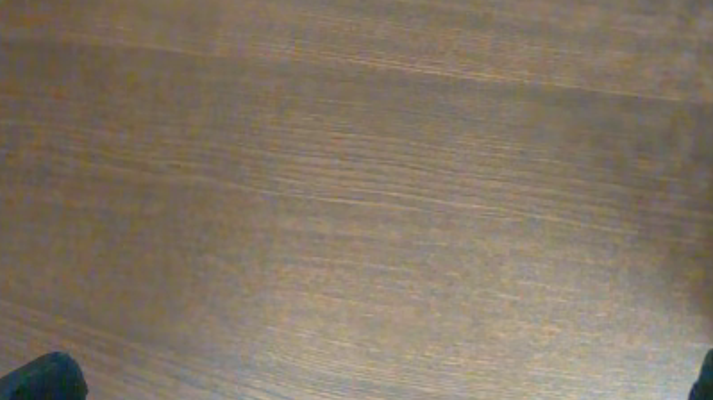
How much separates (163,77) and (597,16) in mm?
346

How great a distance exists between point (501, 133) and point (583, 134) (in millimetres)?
61

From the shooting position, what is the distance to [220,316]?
17.63 inches

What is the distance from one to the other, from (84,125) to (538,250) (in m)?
0.37

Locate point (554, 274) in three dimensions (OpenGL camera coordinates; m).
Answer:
(0.143, -0.054, -0.409)

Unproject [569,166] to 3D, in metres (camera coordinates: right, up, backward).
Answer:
(0.157, 0.024, -0.416)

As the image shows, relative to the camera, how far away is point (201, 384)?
0.44 metres

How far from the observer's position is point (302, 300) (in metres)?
0.44

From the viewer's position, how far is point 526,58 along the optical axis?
0.43 meters

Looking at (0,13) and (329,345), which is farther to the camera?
(0,13)

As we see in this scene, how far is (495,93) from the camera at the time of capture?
43.2 cm

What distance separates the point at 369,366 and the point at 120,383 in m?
0.19

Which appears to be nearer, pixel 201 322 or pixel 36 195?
pixel 201 322

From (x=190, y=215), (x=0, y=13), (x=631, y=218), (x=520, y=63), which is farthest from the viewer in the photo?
(x=0, y=13)

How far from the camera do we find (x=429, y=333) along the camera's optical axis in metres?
0.42

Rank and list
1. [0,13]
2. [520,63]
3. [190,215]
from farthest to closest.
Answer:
[0,13] > [190,215] > [520,63]

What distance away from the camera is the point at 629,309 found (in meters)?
0.40

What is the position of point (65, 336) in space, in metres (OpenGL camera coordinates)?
(-0.221, -0.104, -0.467)

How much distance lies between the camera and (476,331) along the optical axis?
1.360 feet

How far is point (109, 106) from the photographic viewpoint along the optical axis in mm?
484

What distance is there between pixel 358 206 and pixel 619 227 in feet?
0.63

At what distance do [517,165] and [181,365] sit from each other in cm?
29.1
